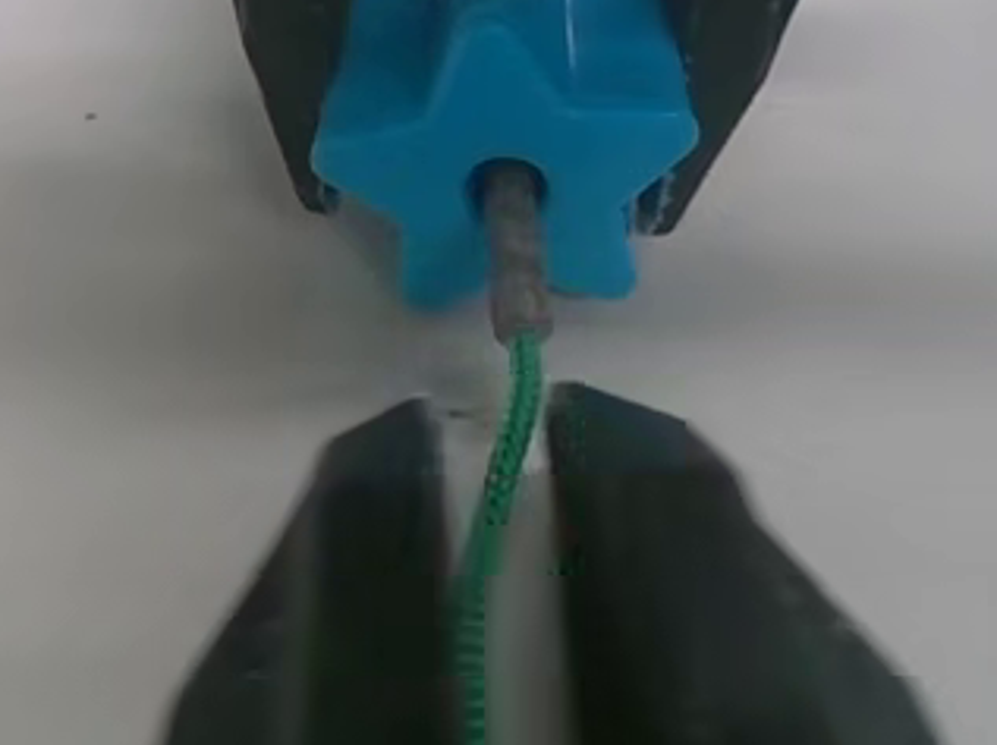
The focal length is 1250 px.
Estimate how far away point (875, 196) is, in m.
0.133
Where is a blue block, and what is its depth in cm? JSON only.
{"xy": [514, 48], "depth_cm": 10.1}
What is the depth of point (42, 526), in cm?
10.7
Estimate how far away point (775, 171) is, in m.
0.136
